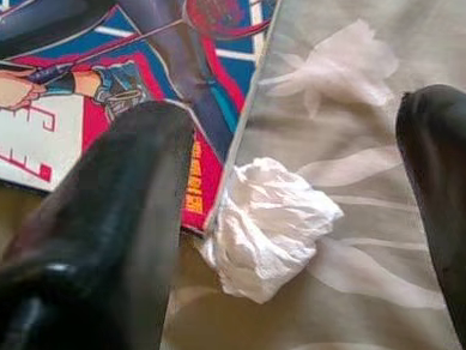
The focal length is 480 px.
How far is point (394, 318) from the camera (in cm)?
19.4
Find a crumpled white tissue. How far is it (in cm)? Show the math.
Location: (271, 228)
Edge pixels: (221, 285), (300, 175)
Size in the image = √((300 - 221)² + (285 - 175)²) = 135 px
True size ≈ 5.1 cm
Distance = focal length × true size / size in the image = 480 × 5.1 / 135 = 18.1 cm
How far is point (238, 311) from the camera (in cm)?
19.7
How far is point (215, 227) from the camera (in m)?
0.190
